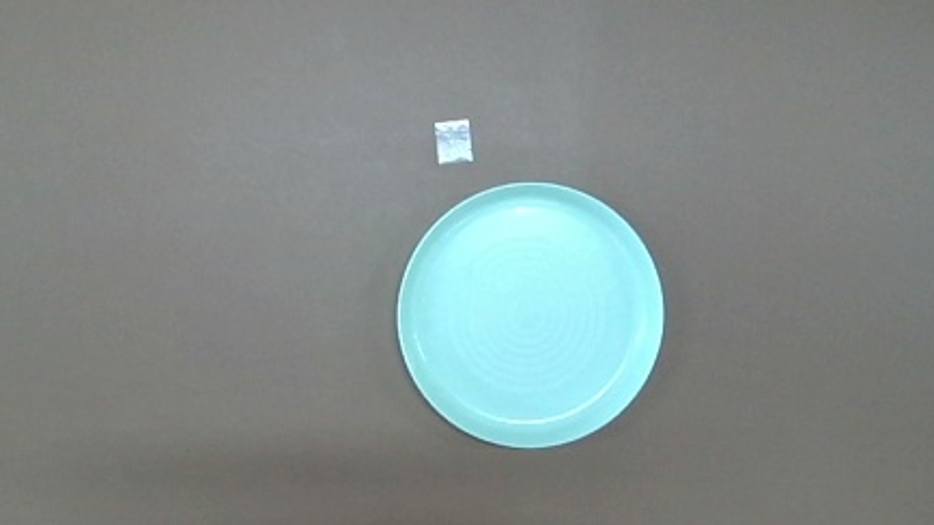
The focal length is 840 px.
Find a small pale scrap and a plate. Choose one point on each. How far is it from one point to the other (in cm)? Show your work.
Small pale scrap: pixel (453, 132), depth ≈ 58.4 cm
Plate: pixel (530, 298), depth ≈ 58.9 cm
Difference in the image plane ≈ 12.8 cm
Depth difference = 58.9 − 58.4 = 0.5 cm
Total distance = √(difference in the image plane² + depth difference²) = √(12.8² + 0.5²) = 12.8 cm
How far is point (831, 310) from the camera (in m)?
0.590
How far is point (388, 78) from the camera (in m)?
0.582
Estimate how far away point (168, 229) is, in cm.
59.0
